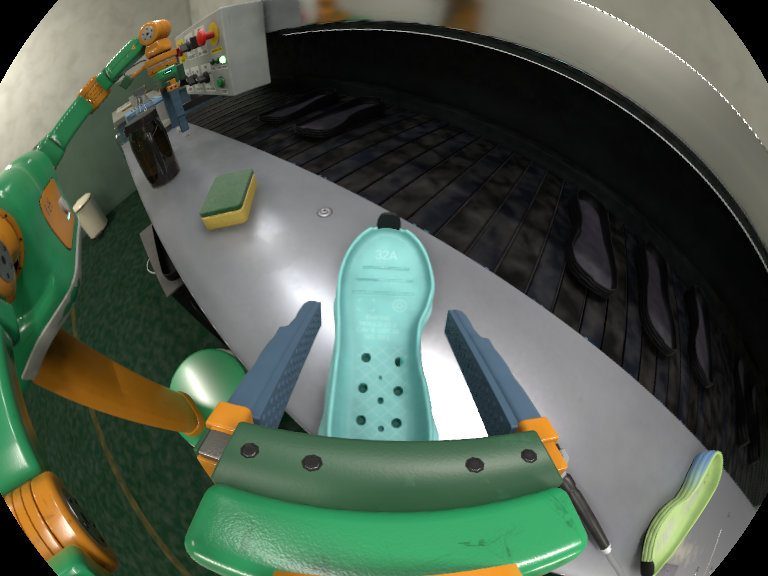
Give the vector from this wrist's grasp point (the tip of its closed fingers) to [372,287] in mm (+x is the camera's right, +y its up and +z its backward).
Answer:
(-11, 20, -82)

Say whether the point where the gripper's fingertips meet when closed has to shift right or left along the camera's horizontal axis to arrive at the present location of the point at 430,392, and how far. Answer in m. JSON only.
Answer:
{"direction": "right", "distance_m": 0.039}

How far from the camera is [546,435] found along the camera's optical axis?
0.06 meters

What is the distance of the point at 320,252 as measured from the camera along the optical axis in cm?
28.5

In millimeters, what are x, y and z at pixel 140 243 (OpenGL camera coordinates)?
(-1712, 313, -1261)

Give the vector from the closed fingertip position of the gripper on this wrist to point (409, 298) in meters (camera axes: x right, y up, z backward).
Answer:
(0.024, 0.009, -0.077)

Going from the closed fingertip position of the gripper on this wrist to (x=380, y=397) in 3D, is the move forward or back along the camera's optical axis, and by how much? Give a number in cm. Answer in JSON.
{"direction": "forward", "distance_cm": 2.3}

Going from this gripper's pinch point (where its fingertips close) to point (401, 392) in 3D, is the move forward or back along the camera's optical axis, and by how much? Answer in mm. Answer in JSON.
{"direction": "forward", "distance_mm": 29}

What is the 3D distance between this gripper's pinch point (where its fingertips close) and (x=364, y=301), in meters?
0.07

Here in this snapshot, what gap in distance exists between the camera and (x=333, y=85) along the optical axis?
72.2 cm

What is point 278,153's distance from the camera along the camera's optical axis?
1.513 feet

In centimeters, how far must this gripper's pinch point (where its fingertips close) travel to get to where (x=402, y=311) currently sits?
7.0

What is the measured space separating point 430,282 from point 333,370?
0.399ft

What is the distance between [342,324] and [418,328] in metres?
0.06

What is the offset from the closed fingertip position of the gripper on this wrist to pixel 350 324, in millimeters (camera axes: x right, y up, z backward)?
(-29, -12, -57)

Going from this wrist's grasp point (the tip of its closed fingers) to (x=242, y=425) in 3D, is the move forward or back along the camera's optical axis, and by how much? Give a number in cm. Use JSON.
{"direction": "back", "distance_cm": 11.4}

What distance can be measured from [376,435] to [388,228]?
195 mm

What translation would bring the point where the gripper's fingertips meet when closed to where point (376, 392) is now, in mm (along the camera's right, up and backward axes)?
(-6, -61, -24)

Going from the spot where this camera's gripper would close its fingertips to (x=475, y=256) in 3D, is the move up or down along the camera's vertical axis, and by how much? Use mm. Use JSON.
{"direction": "up", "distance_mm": 61}

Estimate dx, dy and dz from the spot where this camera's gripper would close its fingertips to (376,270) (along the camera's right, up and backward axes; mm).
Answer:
(-8, 37, -93)
